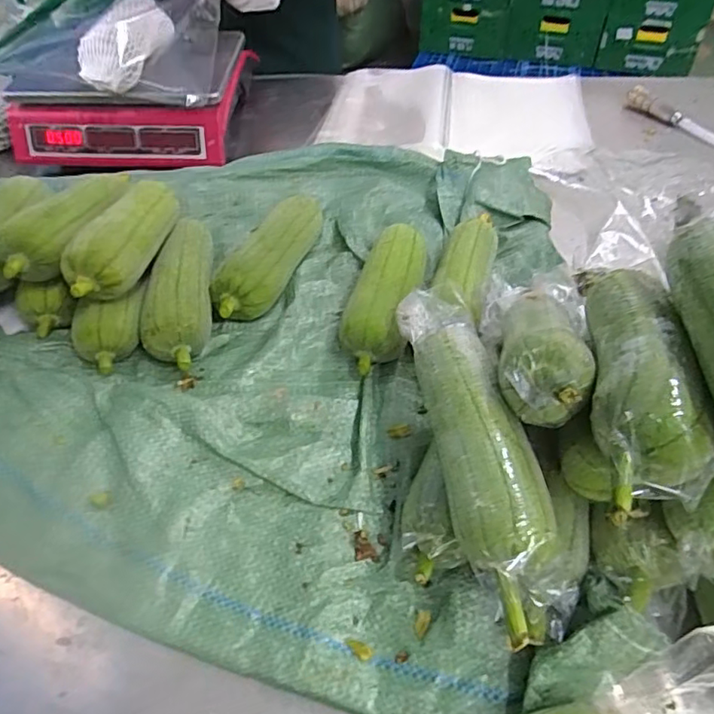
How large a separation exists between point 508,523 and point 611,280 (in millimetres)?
201

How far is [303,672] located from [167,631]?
10.5 centimetres

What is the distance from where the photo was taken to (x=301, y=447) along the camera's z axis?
509mm

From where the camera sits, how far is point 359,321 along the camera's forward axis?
54.0cm

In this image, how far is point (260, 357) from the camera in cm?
57.7

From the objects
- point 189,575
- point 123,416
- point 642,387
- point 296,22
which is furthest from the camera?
point 296,22

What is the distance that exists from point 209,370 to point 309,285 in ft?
0.474

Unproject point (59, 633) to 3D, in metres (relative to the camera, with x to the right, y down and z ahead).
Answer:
(-0.216, 0.200, 0.420)

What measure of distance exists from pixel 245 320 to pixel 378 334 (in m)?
0.164

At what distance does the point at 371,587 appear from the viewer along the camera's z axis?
1.427 ft

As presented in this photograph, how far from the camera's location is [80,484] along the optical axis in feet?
1.602

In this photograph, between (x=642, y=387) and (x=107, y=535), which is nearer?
(x=642, y=387)

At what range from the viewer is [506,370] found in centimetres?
38.6

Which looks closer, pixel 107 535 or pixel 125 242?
pixel 107 535

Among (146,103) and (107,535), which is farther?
(146,103)

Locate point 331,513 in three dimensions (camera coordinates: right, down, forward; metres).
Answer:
(-0.021, 0.127, 0.472)

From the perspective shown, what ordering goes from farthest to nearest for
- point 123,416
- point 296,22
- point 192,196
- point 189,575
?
point 296,22, point 192,196, point 123,416, point 189,575

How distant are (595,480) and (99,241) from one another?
1.503ft

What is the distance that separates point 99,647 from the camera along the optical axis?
41.4 cm

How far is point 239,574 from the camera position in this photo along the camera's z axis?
0.447m

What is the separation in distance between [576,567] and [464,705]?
0.117 metres

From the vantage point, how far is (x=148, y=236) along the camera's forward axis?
55.8 cm

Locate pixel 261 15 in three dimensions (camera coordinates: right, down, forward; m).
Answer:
(-0.158, -0.565, 0.960)
